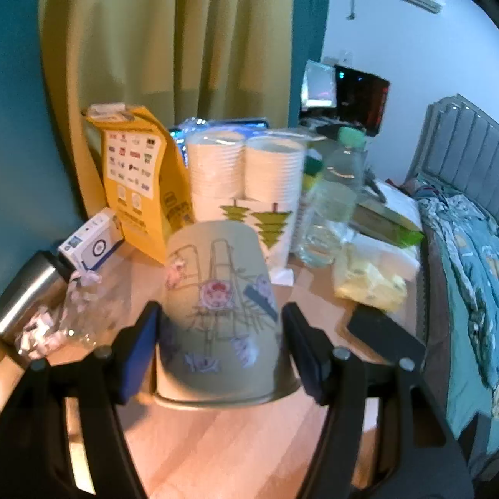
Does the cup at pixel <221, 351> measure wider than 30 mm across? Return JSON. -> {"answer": true}
